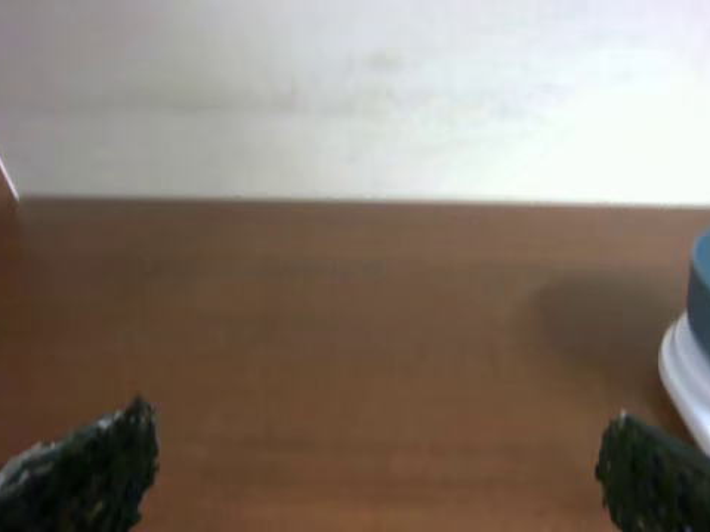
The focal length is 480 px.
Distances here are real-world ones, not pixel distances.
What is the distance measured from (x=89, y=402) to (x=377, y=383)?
0.206 meters

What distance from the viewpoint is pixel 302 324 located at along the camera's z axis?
417 mm

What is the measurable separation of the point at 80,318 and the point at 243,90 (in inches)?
12.43

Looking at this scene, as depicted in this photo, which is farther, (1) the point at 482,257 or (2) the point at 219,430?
(1) the point at 482,257

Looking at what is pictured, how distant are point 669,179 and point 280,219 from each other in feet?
1.594

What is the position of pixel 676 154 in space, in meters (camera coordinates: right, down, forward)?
(0.390, -0.136, 0.553)

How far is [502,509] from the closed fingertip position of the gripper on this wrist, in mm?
211

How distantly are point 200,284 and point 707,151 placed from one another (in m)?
0.599

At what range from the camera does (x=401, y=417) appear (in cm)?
32.4

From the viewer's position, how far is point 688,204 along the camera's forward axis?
0.583 meters

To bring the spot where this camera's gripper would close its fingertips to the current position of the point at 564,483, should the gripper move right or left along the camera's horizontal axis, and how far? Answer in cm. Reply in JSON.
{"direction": "right", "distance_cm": 11.8}

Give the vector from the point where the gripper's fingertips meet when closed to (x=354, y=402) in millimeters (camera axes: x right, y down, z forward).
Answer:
(-6, 62, 242)

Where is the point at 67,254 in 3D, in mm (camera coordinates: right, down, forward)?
(-314, -12, 545)

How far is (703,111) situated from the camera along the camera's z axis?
526mm

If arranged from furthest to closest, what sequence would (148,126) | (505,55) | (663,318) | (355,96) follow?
(148,126)
(355,96)
(505,55)
(663,318)

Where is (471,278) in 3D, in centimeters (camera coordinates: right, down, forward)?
(11.4, 1.2, 46.6)

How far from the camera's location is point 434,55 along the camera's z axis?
537mm

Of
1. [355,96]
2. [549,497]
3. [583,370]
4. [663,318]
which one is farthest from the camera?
[355,96]

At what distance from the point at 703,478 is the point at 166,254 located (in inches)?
21.04

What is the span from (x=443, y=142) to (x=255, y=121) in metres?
0.234

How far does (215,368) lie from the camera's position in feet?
1.231

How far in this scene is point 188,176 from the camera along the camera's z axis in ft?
2.151

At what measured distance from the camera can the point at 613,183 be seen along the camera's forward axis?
58.3 centimetres

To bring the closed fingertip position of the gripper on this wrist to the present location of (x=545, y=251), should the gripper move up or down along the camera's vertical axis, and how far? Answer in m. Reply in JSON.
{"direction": "up", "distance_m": 0.049}

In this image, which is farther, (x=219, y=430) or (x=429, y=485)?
(x=219, y=430)

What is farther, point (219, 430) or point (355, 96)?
point (355, 96)

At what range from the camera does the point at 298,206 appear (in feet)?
2.068
